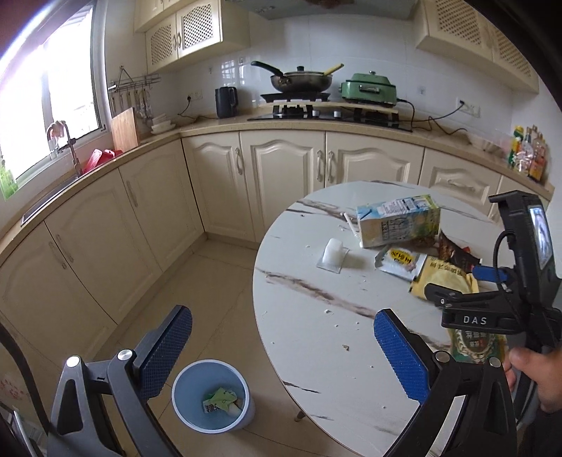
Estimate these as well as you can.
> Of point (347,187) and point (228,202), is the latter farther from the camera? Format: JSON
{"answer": true}
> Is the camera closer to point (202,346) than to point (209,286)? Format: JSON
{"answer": true}
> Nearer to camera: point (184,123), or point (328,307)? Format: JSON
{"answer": "point (328,307)"}
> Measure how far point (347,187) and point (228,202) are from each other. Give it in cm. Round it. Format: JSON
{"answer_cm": 91}
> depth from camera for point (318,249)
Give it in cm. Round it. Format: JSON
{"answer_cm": 31}
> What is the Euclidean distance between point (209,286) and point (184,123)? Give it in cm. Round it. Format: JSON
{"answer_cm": 130}
